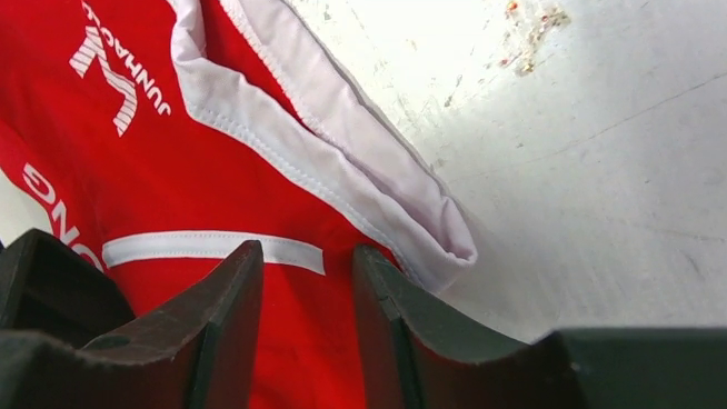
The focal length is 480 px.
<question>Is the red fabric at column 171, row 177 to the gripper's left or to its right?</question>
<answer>left</answer>
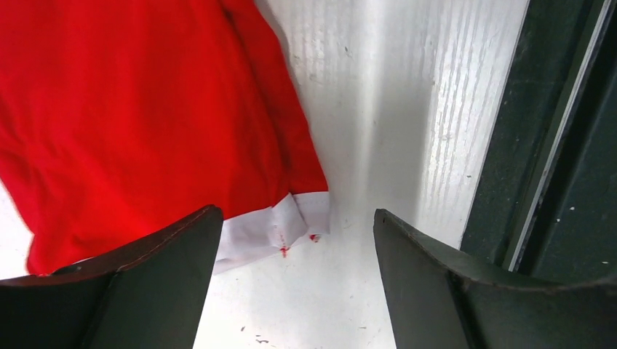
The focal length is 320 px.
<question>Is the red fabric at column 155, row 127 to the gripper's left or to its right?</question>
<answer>left</answer>
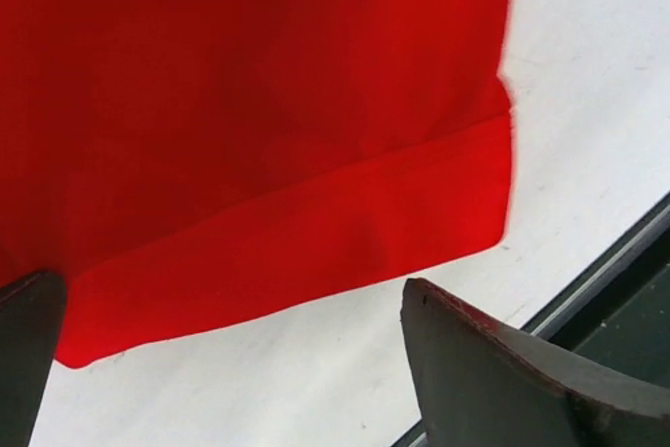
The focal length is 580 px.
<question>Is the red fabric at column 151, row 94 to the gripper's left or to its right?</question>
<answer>left</answer>
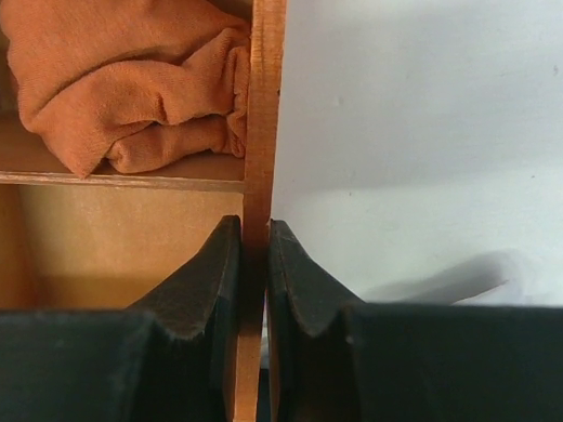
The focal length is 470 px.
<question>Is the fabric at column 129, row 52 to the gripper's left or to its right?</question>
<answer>left</answer>
